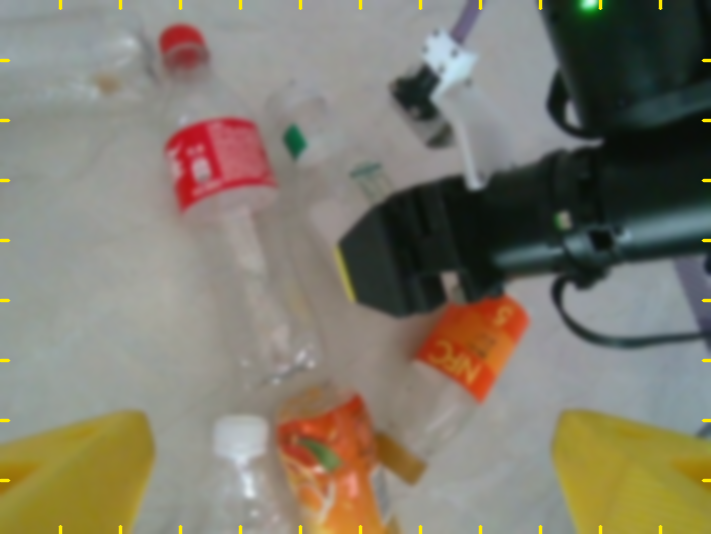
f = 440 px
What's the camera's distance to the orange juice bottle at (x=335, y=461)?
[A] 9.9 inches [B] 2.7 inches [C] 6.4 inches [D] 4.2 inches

[A] 9.9 inches

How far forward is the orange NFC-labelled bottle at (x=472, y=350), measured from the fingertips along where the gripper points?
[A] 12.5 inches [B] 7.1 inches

[B] 7.1 inches

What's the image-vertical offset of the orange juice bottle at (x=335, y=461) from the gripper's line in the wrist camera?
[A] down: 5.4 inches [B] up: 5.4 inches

[A] down: 5.4 inches

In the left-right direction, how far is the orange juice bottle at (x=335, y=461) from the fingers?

Left: 0.3 inches

